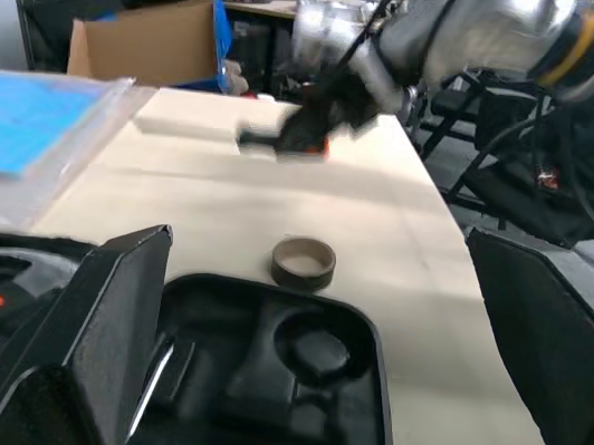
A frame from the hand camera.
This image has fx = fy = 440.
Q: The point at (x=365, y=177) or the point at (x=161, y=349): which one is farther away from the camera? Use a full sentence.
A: Between the point at (x=365, y=177) and the point at (x=161, y=349), the one lying at greater depth is the point at (x=365, y=177).
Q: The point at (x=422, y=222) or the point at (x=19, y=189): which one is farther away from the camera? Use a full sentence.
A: Between the point at (x=422, y=222) and the point at (x=19, y=189), the one lying at greater depth is the point at (x=422, y=222).
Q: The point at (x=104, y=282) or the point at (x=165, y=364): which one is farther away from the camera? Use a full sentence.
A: Between the point at (x=104, y=282) and the point at (x=165, y=364), the one lying at greater depth is the point at (x=165, y=364).
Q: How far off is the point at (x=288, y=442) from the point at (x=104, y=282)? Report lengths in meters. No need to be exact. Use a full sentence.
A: The distance of the point at (x=104, y=282) from the point at (x=288, y=442) is about 0.18m.
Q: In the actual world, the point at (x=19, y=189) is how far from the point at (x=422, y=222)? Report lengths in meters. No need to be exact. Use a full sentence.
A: A string stretched from the point at (x=19, y=189) to the point at (x=422, y=222) would measure 0.37m.
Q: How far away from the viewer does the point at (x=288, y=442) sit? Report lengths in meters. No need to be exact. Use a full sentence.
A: The photo places the point at (x=288, y=442) at a depth of 0.21m.
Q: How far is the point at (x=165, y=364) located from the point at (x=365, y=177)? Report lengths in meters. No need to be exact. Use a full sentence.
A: The actual distance between the point at (x=165, y=364) and the point at (x=365, y=177) is close to 0.34m.
